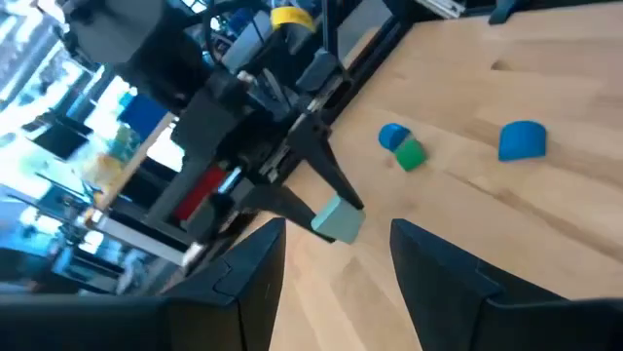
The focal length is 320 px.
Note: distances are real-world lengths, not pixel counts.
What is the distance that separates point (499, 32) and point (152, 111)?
78.66 inches

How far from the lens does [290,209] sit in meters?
0.250

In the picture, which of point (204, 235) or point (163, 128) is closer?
point (204, 235)

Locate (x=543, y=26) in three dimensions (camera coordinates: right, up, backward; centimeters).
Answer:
(26.7, 17.6, -36.2)

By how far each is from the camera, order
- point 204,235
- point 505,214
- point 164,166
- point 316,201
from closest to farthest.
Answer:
point 204,235 → point 505,214 → point 316,201 → point 164,166

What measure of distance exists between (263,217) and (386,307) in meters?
0.346

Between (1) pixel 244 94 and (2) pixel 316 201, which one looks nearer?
(1) pixel 244 94

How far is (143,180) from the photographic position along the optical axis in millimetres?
2452

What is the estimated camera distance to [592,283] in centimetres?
21.0

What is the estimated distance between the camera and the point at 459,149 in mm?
354

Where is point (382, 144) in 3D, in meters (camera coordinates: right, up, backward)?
(0.097, 0.048, -0.450)

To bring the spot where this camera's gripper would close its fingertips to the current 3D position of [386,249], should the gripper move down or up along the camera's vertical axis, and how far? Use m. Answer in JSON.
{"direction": "down", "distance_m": 0.060}

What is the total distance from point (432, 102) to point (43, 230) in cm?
418.9

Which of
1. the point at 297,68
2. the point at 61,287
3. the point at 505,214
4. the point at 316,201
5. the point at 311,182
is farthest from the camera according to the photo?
the point at 61,287

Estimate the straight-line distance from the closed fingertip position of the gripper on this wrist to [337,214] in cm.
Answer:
12.3

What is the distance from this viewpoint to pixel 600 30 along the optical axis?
0.308 m

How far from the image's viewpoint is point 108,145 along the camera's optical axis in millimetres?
2016

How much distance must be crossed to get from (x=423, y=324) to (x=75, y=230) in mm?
4352

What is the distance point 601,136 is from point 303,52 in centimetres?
76.9

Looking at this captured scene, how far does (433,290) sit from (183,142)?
0.614 feet

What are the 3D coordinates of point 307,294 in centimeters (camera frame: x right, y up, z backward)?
(-0.9, -15.0, -40.7)

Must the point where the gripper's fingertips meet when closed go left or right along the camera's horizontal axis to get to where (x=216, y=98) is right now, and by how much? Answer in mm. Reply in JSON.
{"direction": "left", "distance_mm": 74}

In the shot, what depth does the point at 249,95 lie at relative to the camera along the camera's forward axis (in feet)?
0.790

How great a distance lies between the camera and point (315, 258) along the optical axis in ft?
1.421

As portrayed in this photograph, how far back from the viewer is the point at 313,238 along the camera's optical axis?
0.460m

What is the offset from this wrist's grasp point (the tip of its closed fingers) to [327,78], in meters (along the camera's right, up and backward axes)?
(0.000, 0.094, -0.128)

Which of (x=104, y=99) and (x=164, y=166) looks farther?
(x=104, y=99)
